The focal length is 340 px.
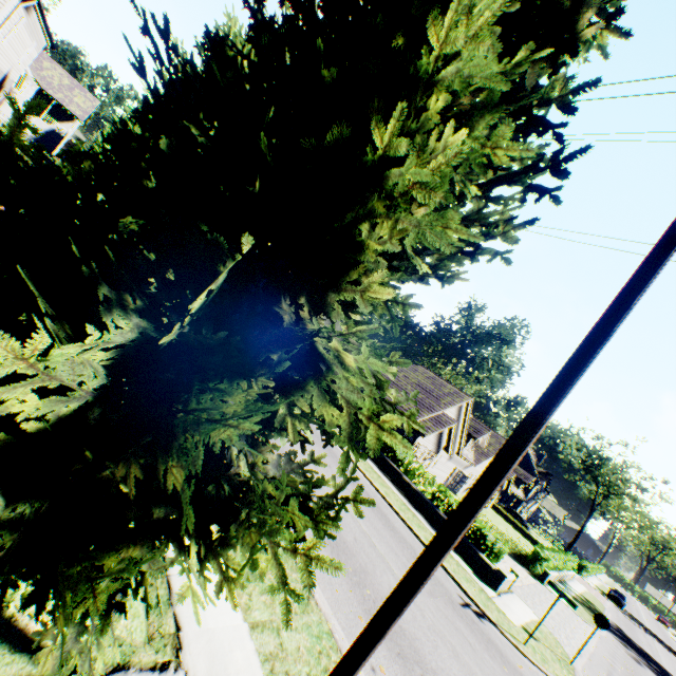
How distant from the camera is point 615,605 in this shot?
142ft

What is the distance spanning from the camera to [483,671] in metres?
8.73

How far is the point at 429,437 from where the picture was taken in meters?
24.8

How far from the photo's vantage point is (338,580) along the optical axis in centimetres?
796

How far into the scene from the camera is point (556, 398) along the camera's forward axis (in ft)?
11.6

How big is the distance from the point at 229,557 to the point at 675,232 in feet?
18.5

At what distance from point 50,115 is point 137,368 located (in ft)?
229

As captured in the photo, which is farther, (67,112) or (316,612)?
(67,112)

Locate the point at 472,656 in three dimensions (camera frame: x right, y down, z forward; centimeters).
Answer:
(360, 850, 902)

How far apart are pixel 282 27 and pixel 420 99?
7286mm

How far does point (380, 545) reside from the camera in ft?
36.8

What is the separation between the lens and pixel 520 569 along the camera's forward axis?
22953 millimetres

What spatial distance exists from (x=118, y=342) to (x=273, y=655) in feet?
17.7

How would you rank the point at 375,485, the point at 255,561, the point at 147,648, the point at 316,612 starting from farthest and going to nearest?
the point at 375,485
the point at 316,612
the point at 147,648
the point at 255,561

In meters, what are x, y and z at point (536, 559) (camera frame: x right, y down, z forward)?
(14.36, 16.04, 24.50)

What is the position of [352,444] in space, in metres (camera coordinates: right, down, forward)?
(0.13, 0.94, 2.99)

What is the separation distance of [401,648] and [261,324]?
26.3ft

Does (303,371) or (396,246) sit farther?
(303,371)

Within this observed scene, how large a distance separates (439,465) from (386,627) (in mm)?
29579

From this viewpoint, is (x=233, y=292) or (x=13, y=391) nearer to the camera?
(x=13, y=391)

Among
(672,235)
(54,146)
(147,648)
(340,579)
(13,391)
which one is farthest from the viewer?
(54,146)

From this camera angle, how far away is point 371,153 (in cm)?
256

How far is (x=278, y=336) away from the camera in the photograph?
10.5 ft
